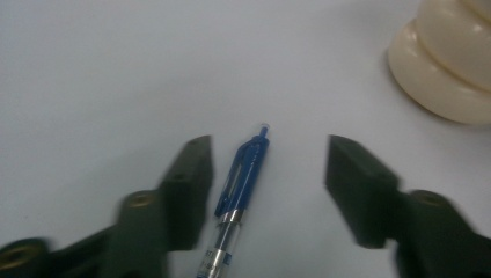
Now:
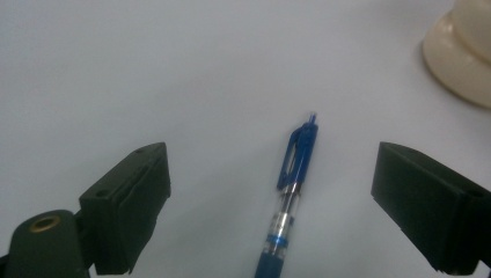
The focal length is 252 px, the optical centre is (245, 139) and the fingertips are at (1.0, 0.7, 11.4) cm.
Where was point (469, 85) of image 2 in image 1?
[434, 97]
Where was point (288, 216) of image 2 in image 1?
[223, 252]
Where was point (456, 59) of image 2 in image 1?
[421, 69]
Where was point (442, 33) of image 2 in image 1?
[407, 41]
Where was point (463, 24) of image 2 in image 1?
[426, 34]
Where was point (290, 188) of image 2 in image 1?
[228, 216]
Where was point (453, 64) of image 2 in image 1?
[417, 74]
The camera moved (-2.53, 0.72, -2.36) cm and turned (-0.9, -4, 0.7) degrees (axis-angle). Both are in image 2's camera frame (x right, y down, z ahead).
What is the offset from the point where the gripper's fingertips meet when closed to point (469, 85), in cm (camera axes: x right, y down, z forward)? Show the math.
Match in image 1: (434, 97)
Lens distortion: small
Without the rotation = (434, 97) rotated by (0.9, 4, -0.7) degrees = (463, 88)
Disparity in x = 463 - 469 = -6 px, too small to triangulate
Estimated depth ≈ 18.8 cm
Right of the camera ≈ 16.9 cm
Down from the camera ≈ -4.1 cm
From the fingertips = (right, down, depth) - fingertips = (16.9, -4.1, 18.8) - (1.0, 0.7, 11.4) = (15.9, -4.8, 7.4) cm
Between the fingers? no
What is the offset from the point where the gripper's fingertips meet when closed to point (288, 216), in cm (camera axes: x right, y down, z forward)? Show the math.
Match in image 1: (223, 252)
Lens distortion: small
Without the rotation = (223, 252) rotated by (0.9, 4, -0.7) degrees = (242, 247)
Disparity in x = 242 - 288 = -46 px
Pixels from centre = 242 - 245 = -3 px
Depth = (focal length * move right - pixels from centre * move ahead) / disparity = (252 * (-2.53) - (-3) * (-2.36)) / (-46) = (-637.56 - 7.08) / (-46) = -644.64 / (-46) = 14.0 cm
Right of the camera = (x - centre x) * depth / focal length = (288 - 245) * 14.0 / 252 = 2.4 cm
Down from the camera = (y - centre y) * depth / focal length = (216 - 139) * 14.0 / 252 = 4.3 cm
From the fingertips = (right, down, depth) - fingertips = (2.4, 4.3, 14.0) - (1.0, 0.7, 11.4) = (1.4, 3.6, 2.6) cm
Between the fingers? no
